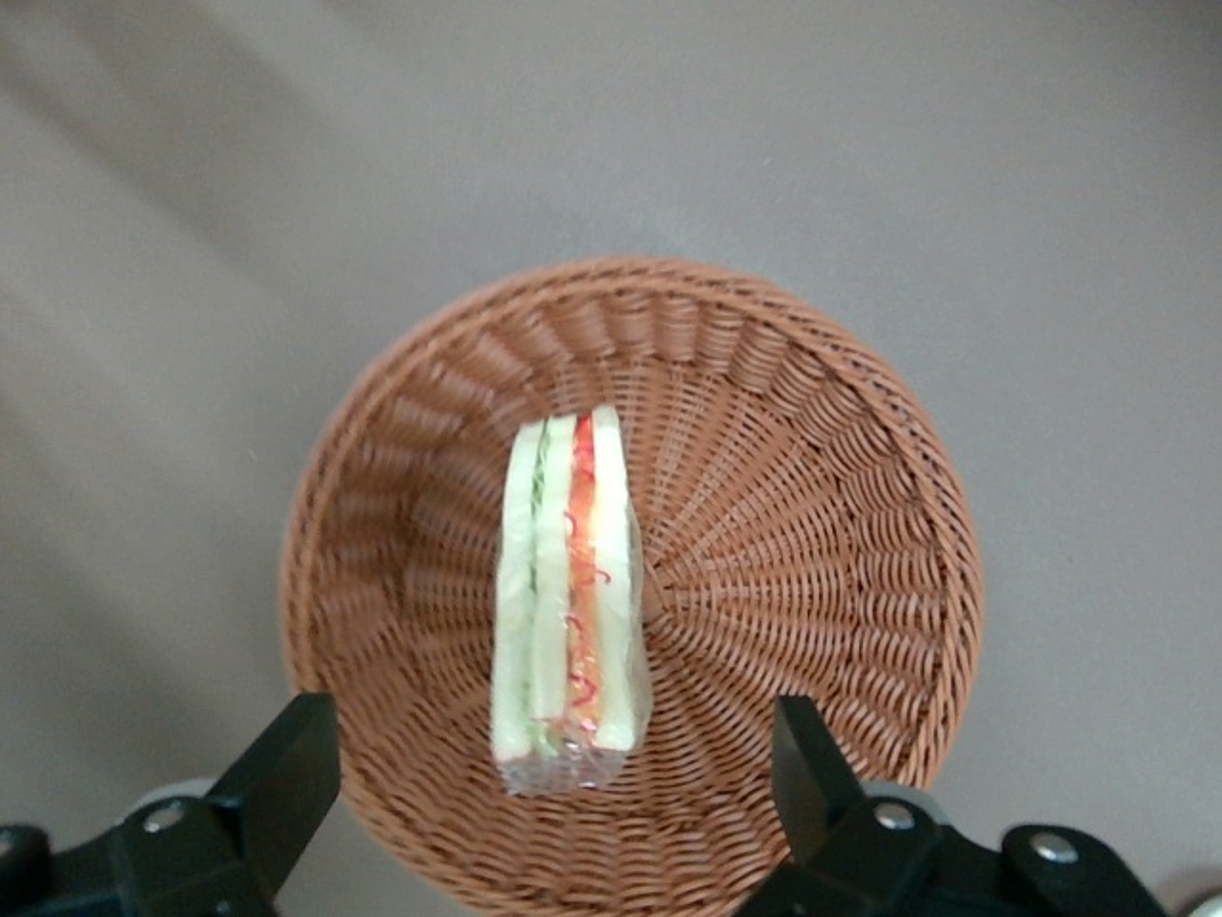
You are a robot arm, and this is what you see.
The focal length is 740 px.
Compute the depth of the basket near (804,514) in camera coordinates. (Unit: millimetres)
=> approximately 344 mm
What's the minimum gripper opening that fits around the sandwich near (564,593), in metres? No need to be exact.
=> approximately 0.05 m
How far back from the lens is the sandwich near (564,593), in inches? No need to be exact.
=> approximately 10 in
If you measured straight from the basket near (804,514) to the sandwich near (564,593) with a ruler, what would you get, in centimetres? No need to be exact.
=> approximately 13 cm
